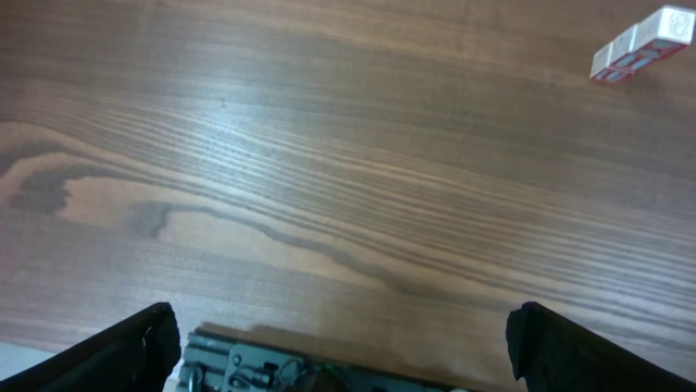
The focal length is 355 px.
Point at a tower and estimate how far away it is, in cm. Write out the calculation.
Location: (638, 46)
Edge pixels: (631, 26), (654, 61)
Span in pixels = √((654 - 631)² + (61 - 26)²) = 42 px
Actual span ≈ 4.1 cm
Depth = focal length · actual span / span in pixels = 355 · 4.1 / 42 = 34.7 cm
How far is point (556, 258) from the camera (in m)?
0.382
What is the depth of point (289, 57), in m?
0.416
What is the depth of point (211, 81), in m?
0.417
